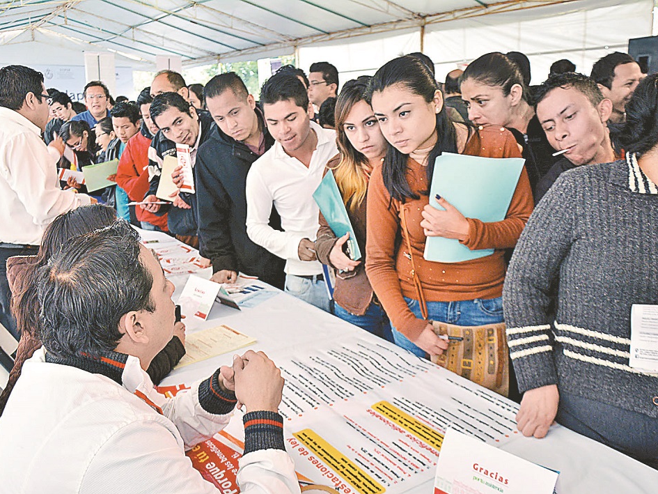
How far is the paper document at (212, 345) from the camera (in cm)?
170.7
